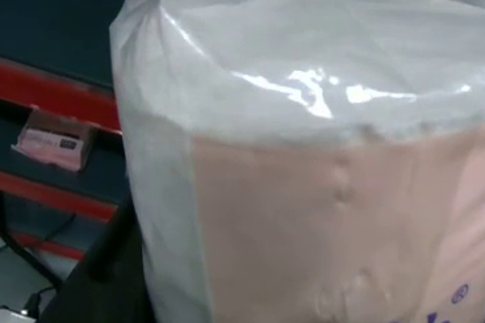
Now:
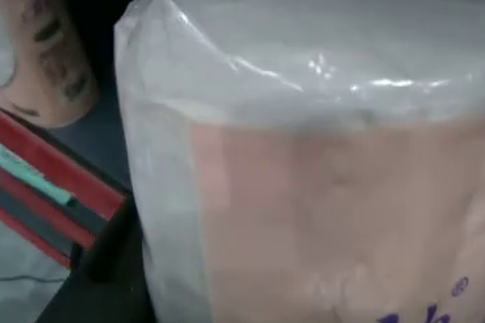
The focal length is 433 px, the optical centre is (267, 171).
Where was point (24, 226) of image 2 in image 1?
out of view
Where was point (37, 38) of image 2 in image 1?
out of view
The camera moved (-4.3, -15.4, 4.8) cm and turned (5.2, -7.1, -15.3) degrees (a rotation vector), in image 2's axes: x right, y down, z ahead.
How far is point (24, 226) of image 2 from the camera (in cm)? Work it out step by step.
Same point in image 1: out of view, so can't triangulate
Depth by eye ≈ 119.1 cm
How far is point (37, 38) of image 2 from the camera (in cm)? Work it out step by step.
Same point in image 1: out of view, so can't triangulate
Depth by eye ≈ 31.2 cm
